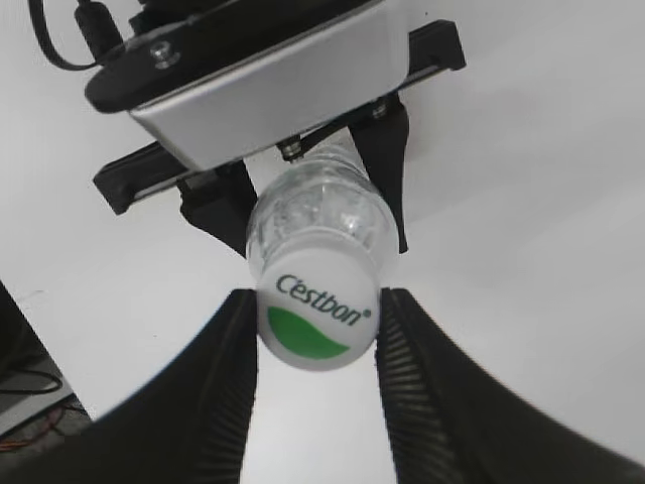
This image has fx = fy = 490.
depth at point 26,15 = 268mm
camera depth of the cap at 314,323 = 118mm
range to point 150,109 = 118mm
